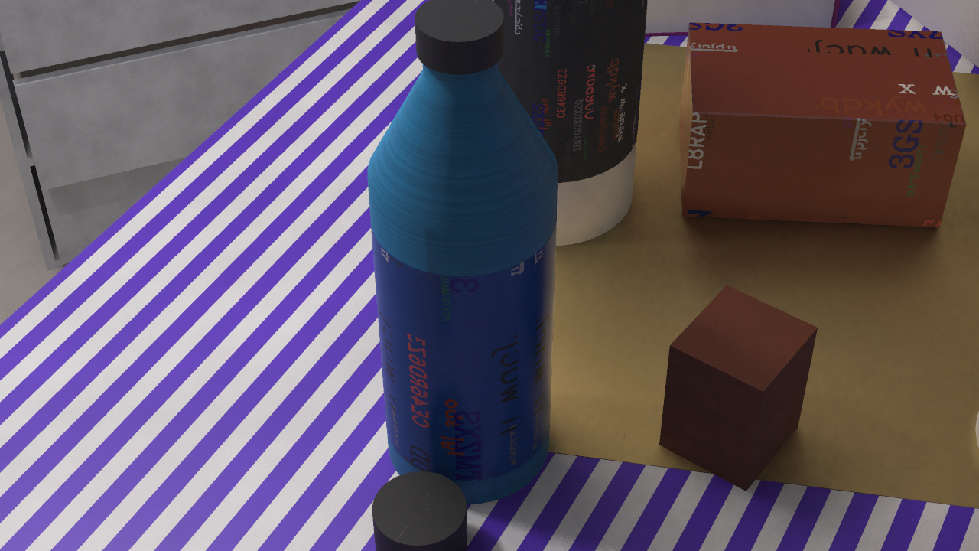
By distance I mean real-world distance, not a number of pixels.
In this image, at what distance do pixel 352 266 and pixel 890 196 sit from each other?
26.7 centimetres

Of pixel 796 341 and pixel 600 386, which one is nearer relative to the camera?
pixel 796 341

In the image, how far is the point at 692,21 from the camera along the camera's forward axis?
876 mm

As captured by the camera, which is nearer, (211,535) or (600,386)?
(211,535)

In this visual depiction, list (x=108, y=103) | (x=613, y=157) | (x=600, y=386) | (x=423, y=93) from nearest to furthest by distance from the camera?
(x=423, y=93), (x=600, y=386), (x=613, y=157), (x=108, y=103)

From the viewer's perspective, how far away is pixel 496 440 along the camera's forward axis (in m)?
0.60

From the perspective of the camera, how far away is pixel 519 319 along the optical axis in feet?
1.83

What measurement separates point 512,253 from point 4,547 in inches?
9.73

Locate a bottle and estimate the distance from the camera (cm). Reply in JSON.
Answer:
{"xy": [465, 262], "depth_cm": 52.9}

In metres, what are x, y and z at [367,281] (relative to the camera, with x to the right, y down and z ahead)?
(-0.059, 0.003, 0.722)

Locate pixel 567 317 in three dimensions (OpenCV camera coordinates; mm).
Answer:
(37, 20, 702)

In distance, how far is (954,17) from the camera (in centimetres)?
85.7

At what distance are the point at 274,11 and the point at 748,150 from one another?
0.98 metres

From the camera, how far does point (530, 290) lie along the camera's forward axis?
0.55 metres

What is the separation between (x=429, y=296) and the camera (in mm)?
543

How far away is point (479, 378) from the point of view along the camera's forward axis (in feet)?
1.87

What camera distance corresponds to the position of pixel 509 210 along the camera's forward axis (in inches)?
20.54

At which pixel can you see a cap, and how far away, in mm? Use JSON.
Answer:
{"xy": [420, 514], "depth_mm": 584}

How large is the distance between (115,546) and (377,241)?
0.17 m
